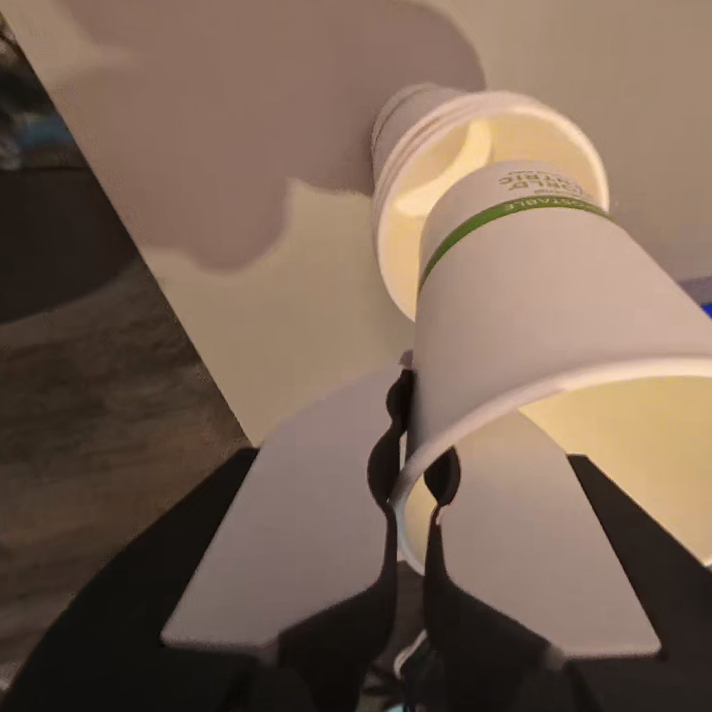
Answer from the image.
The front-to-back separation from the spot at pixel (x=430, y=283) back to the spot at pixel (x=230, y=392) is 24 centimeters.
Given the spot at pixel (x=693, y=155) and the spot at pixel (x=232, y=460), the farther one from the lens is the spot at pixel (x=693, y=155).
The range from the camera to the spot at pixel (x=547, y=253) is 11 centimeters.
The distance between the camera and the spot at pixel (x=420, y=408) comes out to 11 centimeters.
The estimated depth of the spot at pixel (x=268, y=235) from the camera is 32 centimeters.
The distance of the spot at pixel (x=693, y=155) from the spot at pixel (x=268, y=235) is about 27 centimeters.
